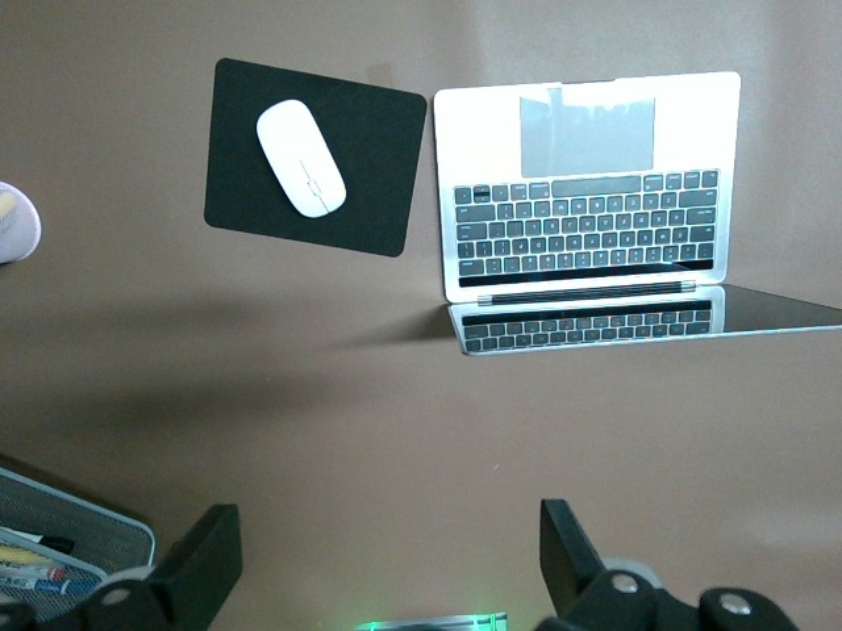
Prompt: How wide is the white mouse at 294,143 from the gripper's point of view (centimetres)? Leave out the unit.
Response: 5.7

Prompt: I want to know how far the white mouse at 294,143 is from the camera. (in centimetres) Leave out the unit.
Response: 48.3

Prompt: Actual length of the white mouse at 294,143, please. (in centimetres) Leave out the unit.
Response: 11.2

